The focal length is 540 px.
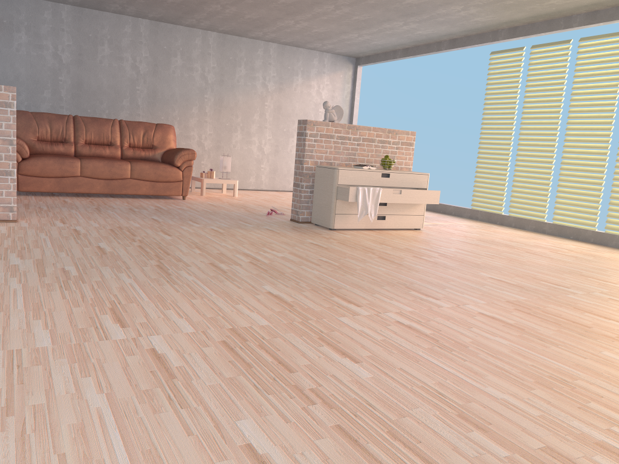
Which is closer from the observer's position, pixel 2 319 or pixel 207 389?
pixel 207 389

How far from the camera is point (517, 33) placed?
21.8 feet

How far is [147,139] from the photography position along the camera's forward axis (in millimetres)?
7190

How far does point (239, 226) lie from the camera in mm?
5019

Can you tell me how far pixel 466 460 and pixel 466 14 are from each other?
5996 mm

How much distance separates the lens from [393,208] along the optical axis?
552 cm

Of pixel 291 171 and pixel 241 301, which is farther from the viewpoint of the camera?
pixel 291 171

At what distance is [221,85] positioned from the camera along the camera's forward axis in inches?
339

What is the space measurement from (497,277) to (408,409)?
2.27 metres

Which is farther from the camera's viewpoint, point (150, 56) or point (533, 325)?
point (150, 56)

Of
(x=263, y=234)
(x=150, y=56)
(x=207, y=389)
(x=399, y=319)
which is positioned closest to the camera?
(x=207, y=389)

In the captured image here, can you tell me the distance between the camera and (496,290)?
3248 millimetres

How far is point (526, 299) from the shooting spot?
122 inches

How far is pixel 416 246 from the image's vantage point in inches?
183

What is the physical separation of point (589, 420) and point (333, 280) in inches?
67.6

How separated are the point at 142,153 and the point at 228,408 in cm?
608

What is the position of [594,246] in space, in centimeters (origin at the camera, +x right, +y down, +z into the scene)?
(297, 15, 559)

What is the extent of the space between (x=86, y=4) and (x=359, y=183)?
4.83 m

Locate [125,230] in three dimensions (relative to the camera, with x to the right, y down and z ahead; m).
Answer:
(-1.48, -0.01, 4.31)

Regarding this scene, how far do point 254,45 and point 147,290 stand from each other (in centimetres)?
695

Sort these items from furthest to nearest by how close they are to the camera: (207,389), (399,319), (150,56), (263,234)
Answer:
(150,56), (263,234), (399,319), (207,389)

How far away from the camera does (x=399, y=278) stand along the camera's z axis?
338 centimetres

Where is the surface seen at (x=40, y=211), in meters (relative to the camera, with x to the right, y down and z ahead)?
(-2.48, -0.19, 4.94)
